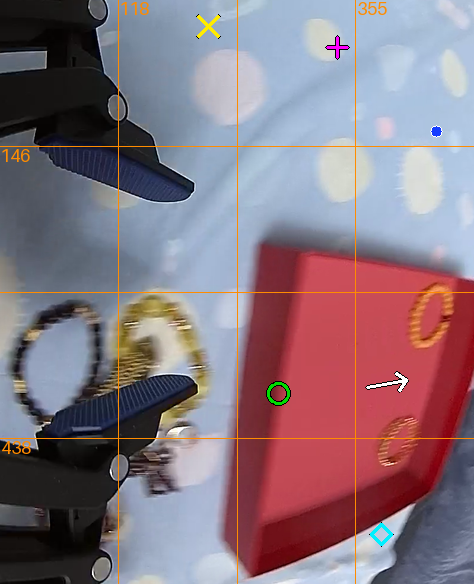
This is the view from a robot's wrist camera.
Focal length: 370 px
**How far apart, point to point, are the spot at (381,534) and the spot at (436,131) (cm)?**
Approximately 49.2 cm.

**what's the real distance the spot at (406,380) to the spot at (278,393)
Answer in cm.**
Approximately 19.3 cm.

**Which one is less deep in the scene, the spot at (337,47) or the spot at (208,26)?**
The spot at (208,26).

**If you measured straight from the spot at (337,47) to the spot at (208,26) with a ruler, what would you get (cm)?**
Approximately 9.8 cm.

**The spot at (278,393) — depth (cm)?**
Approximately 18.8 cm.

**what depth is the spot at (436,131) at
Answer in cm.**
Approximately 27.2 cm.

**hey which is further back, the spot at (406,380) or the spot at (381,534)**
The spot at (381,534).

